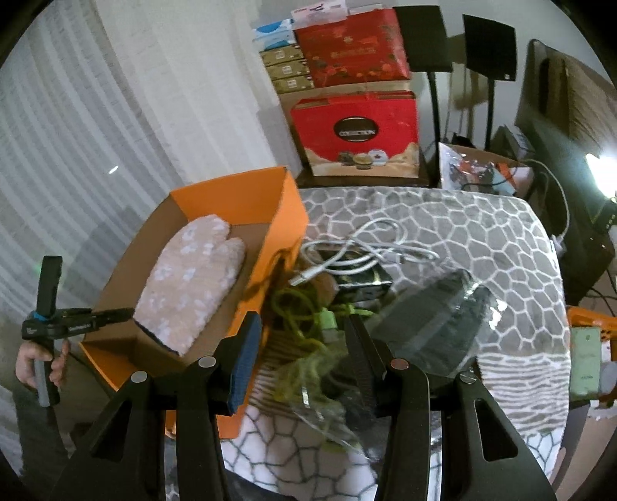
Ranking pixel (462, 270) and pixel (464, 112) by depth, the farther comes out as pixel (464, 112).
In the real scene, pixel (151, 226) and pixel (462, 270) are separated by 45 cm, point to point.
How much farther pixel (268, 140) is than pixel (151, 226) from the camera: 31 cm.
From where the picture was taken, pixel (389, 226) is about 29 cm away.
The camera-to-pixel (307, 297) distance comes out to 22 cm.
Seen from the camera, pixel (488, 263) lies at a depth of 22 cm.
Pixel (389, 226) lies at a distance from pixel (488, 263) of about 14 cm.
